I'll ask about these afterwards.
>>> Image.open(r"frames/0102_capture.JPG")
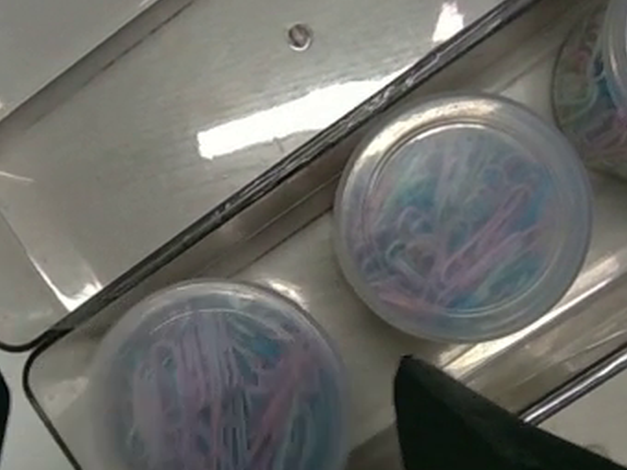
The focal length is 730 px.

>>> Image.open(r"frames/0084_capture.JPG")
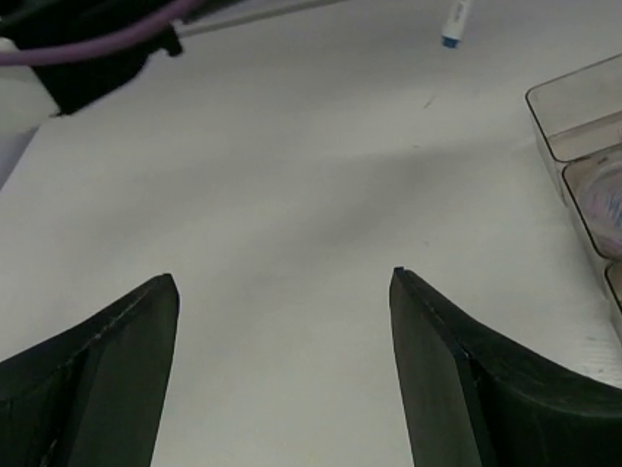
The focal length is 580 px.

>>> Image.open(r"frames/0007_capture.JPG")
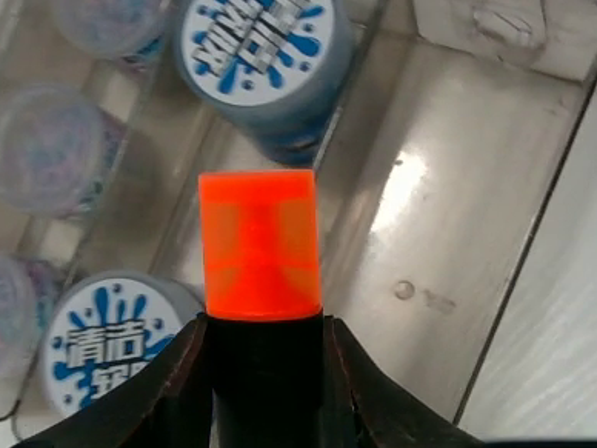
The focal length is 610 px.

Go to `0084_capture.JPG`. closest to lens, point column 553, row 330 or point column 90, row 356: point column 90, row 356
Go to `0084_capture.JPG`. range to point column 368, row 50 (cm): 63
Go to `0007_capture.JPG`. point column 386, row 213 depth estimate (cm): 27
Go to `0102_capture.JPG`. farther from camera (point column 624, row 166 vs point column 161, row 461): point column 624, row 166
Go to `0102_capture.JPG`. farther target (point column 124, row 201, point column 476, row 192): point column 124, row 201
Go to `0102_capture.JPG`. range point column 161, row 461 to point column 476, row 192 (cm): 10
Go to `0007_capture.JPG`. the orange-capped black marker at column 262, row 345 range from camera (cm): 13
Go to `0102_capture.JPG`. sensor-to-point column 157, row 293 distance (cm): 18
